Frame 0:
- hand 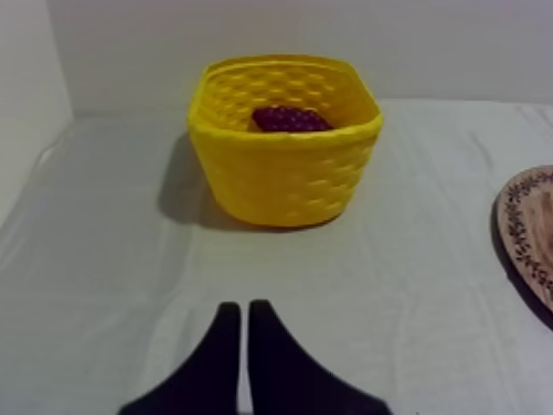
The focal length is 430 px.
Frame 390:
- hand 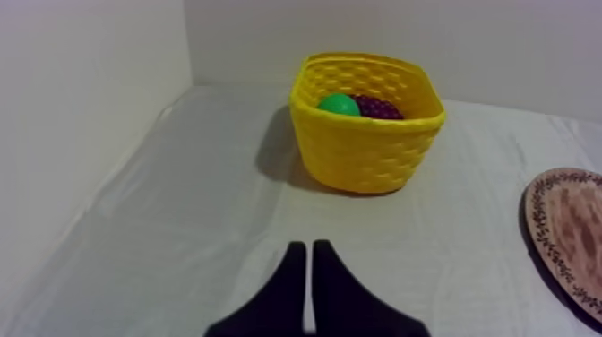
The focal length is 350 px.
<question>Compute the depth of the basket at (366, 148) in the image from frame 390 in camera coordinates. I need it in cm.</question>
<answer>38.0 centimeters</answer>
